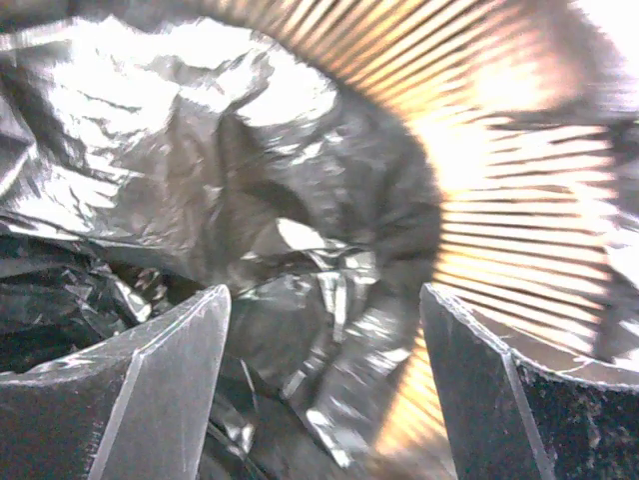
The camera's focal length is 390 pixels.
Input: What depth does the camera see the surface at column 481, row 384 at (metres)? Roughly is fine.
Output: approx. 0.09 m
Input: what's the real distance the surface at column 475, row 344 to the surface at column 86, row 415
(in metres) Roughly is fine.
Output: approx. 0.08 m
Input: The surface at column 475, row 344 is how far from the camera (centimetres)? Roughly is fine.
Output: approx. 10 cm
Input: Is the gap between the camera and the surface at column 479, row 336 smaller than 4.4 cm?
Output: nope
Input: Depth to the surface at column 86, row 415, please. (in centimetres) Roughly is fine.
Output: approx. 6 cm
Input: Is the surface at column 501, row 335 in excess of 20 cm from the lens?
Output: nope
